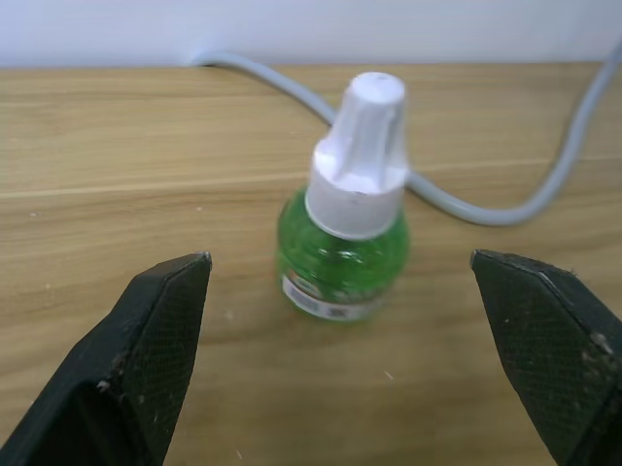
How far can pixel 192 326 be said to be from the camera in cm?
8.4

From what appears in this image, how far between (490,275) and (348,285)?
0.04 meters

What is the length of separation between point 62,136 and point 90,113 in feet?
0.07

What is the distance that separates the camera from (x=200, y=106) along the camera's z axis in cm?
21.1

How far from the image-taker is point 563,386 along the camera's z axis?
0.07m

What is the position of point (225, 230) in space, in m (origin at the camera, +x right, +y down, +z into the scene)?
(-0.033, -0.001, 0.159)

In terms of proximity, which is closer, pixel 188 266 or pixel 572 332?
pixel 572 332

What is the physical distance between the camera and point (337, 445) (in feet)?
0.35

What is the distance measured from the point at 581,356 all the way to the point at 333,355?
7.5 cm

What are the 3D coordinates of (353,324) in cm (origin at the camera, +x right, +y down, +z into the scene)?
(1.6, 3.1, 13.1)

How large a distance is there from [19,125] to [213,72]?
104 mm

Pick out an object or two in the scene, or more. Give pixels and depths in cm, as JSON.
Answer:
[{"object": "green bottle", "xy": [342, 263], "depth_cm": 10.9}]

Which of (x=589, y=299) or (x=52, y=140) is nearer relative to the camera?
(x=589, y=299)

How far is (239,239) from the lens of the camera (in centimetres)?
15.6

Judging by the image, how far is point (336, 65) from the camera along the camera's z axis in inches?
9.53

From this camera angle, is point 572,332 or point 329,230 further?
point 329,230

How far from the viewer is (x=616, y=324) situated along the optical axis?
62mm

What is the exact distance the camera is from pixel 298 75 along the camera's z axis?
23.6cm
